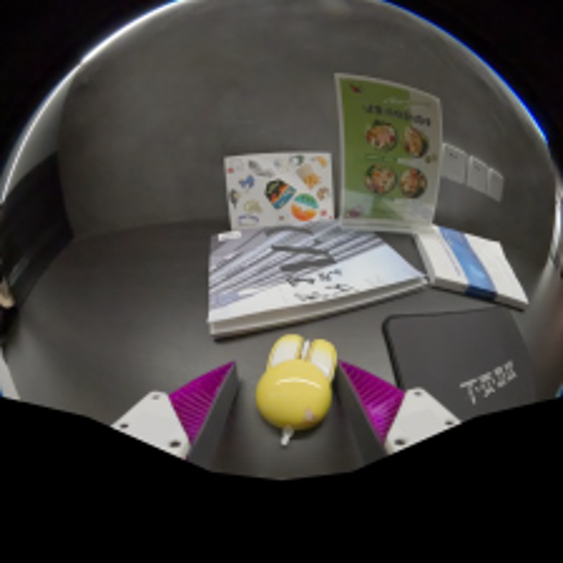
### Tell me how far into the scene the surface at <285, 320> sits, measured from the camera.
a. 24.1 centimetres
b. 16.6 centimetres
a

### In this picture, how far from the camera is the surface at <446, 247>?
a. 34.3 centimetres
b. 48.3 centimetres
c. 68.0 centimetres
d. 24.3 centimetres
a

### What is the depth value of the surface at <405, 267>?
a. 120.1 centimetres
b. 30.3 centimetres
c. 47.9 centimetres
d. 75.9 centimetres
b

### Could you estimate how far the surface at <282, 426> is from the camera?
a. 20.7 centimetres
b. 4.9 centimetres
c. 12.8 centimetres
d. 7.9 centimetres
c

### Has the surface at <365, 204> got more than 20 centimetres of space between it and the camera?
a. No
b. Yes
b

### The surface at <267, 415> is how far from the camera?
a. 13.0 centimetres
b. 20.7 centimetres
a

